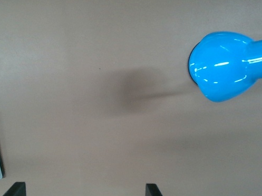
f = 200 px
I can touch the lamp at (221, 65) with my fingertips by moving 0.201 m right, 0.116 m up and 0.167 m forward.
